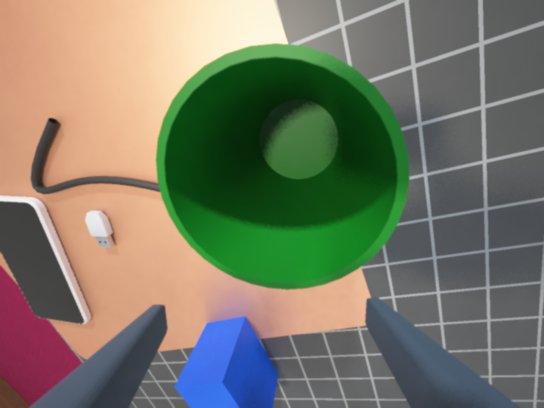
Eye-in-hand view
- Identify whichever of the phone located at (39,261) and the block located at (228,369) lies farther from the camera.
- The phone.
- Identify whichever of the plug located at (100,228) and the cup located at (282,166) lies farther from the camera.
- The plug.
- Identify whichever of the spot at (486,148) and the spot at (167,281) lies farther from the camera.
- The spot at (167,281).
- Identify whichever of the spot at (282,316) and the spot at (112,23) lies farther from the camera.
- The spot at (282,316).
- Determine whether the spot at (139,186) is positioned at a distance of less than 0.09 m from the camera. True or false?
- False.
